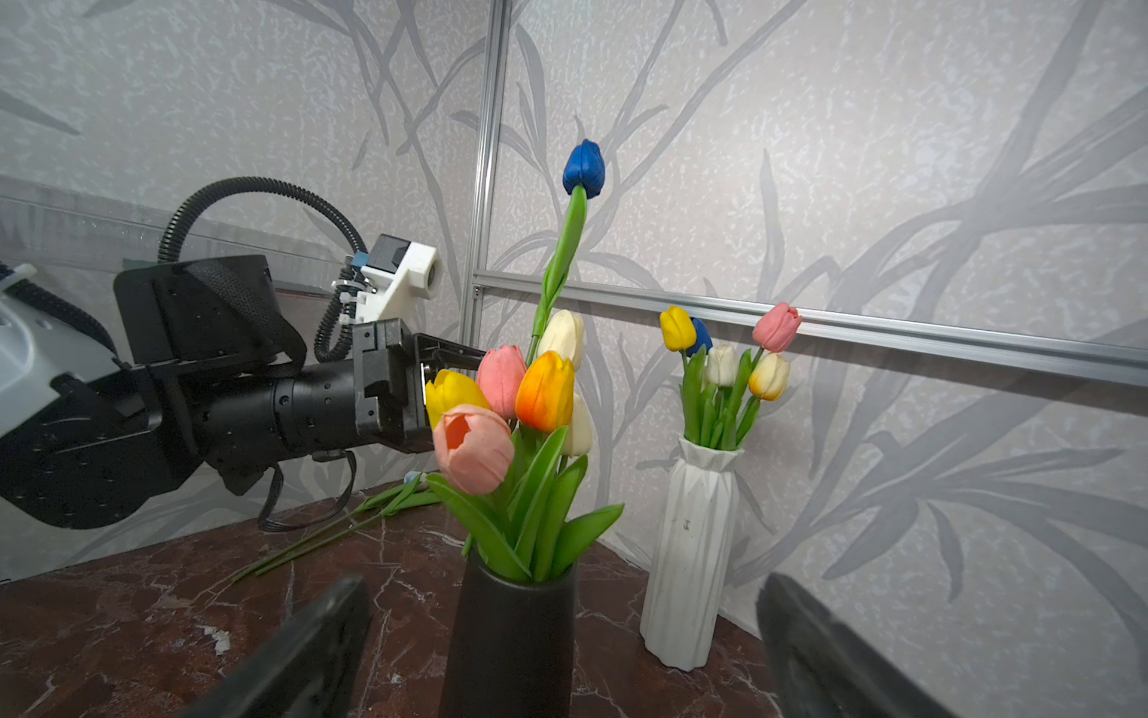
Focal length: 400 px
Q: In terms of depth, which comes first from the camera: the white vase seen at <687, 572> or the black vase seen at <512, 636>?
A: the black vase
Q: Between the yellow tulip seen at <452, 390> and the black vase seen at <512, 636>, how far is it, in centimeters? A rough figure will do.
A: 14 centimeters
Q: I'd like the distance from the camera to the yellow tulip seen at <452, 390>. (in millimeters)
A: 210 millimeters
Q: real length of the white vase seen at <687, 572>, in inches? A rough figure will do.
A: 9 inches
